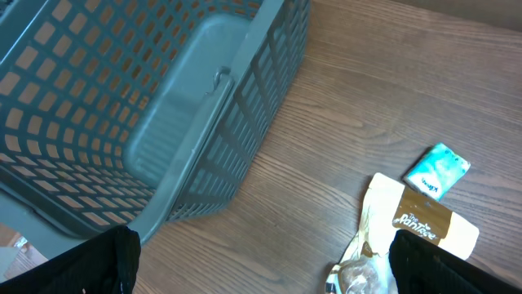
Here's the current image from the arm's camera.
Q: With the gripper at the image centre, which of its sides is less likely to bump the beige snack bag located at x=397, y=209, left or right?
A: left
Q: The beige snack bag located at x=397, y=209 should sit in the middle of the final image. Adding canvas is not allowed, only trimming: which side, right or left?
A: left
